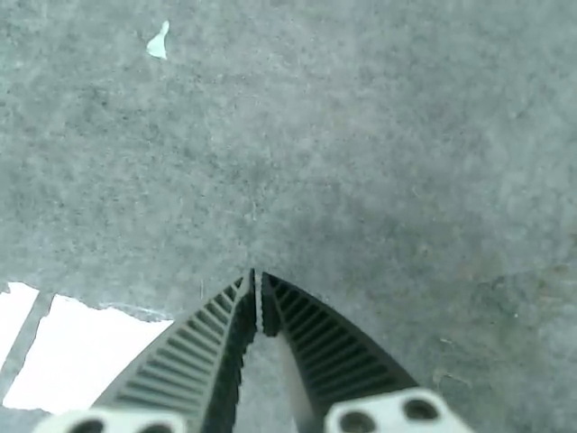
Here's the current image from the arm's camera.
The estimated depth of the spot at 142,212 from the camera is 16.6 cm.
The estimated depth of the spot at 48,225 from the camera is 16.3 cm.
The estimated depth of the spot at 280,111 from the camera is 17.2 cm.
